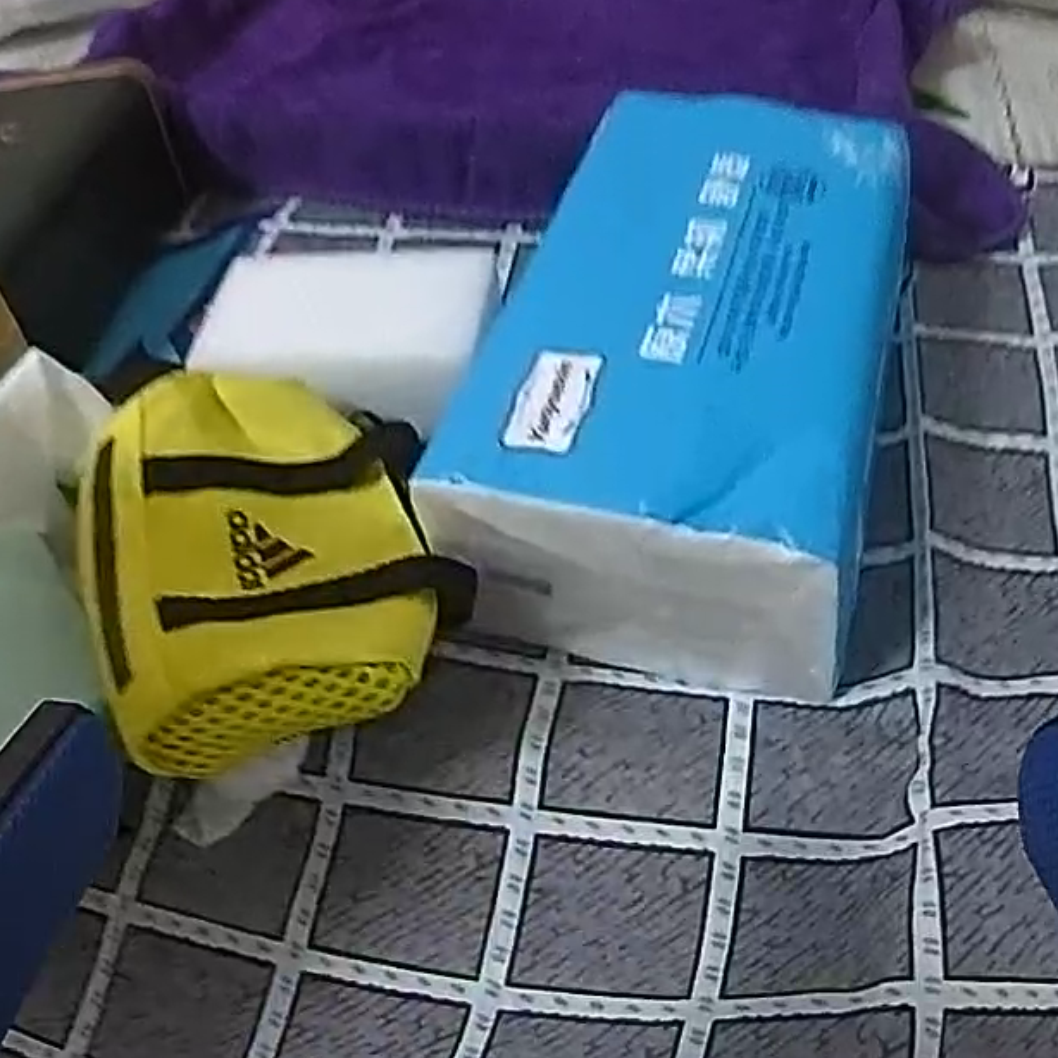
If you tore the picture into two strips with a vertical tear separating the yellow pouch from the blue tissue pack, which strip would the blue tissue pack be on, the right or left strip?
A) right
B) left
A
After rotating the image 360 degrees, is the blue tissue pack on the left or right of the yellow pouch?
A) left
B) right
B
